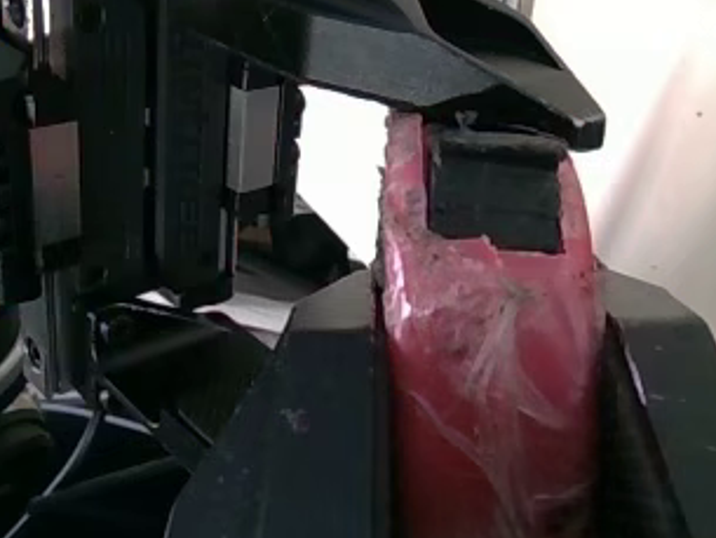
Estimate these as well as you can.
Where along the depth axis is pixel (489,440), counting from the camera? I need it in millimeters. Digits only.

71

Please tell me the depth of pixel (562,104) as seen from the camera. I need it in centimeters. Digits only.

8.8

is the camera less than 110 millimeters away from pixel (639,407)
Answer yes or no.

yes

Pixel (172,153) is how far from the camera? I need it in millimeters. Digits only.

143

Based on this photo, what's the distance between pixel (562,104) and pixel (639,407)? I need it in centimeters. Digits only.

3.4

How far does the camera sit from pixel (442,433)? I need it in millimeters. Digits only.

71

